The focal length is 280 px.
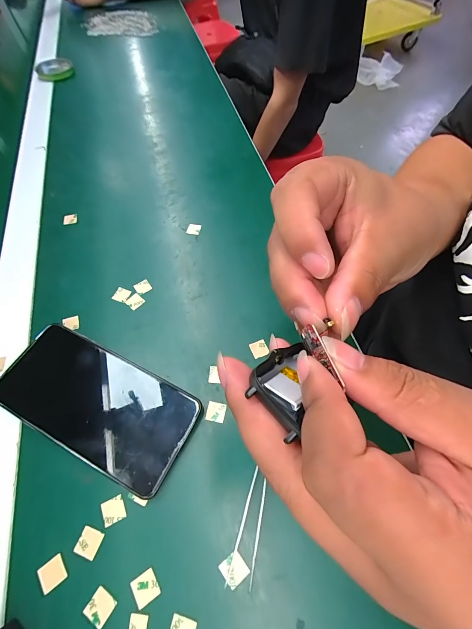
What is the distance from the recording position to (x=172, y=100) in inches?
19.14

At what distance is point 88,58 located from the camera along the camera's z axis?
0.82 meters

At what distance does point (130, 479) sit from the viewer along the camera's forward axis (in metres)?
0.20

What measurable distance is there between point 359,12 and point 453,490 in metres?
0.95

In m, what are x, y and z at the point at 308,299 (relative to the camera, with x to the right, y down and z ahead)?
(0.032, -0.007, 0.127)

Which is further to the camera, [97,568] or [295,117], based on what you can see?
[295,117]

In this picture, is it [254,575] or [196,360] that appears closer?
[254,575]

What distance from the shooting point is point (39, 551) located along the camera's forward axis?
19.5 centimetres

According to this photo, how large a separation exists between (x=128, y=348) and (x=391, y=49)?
2.87m

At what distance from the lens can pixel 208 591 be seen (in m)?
0.18

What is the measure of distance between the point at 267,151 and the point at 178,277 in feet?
2.15

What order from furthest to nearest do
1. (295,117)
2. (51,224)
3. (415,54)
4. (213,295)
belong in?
(415,54) > (295,117) > (51,224) > (213,295)

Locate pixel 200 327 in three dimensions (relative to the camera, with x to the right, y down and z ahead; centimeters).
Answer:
(-3.4, 1.3, 27.5)

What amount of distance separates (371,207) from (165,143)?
0.39 meters

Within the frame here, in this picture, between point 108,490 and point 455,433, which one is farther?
point 108,490

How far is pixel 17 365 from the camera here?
0.25m

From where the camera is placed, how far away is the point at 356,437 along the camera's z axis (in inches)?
3.48

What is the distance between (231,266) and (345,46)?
0.73 meters

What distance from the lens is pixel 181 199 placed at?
0.37 meters

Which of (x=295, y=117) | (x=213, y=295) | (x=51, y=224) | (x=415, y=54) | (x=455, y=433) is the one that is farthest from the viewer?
(x=415, y=54)

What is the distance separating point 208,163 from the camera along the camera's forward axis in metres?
0.41

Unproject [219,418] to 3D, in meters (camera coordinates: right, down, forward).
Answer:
(-0.014, 0.086, 0.236)

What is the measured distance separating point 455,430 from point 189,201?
0.35 meters
